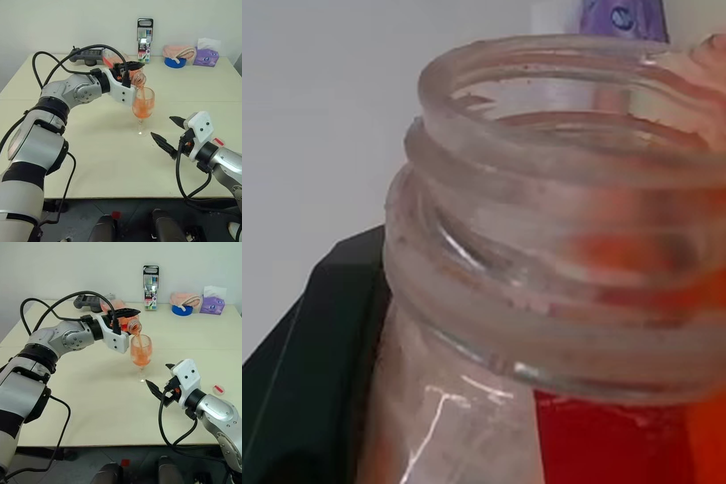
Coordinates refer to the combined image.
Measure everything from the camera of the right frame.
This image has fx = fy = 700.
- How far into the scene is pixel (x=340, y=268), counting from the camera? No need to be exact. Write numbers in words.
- Seven centimetres
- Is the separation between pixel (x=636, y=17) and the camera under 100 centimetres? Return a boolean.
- True
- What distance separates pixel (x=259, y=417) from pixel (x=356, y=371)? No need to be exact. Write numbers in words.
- One centimetre
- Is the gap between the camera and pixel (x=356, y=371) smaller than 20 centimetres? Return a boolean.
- True
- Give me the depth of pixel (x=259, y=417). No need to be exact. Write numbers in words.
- Six centimetres
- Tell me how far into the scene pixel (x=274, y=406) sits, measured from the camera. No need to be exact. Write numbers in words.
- Six centimetres
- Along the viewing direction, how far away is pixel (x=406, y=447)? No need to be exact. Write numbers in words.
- Seven centimetres
